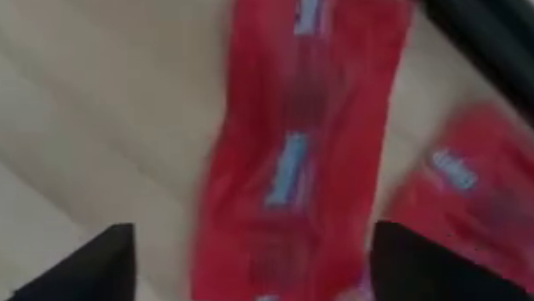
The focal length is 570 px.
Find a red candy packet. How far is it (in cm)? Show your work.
Pixel: (319, 32)
Edges: (221, 133), (378, 162)
Size in the image = √((378 - 221)² + (162 - 133)²) = 160 px
True size ≈ 5.4 cm
Distance = focal length · true size / size in the image = 570 · 5.4 / 160 = 19.2 cm
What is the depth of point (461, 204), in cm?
20.1
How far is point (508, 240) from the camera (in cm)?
20.4
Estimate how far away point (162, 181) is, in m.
0.19
